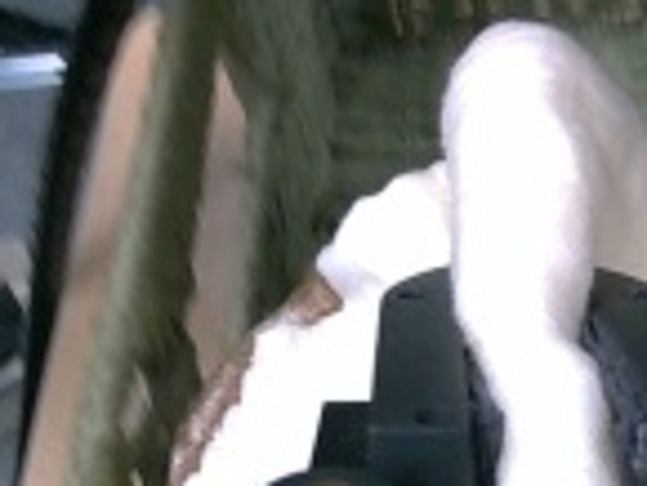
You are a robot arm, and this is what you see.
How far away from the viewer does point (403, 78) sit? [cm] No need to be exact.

32cm

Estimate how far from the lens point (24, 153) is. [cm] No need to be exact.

126cm

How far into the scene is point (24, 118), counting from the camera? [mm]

1289mm

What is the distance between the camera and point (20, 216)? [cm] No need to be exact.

120cm

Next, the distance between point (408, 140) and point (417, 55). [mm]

36mm

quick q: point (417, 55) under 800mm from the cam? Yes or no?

yes

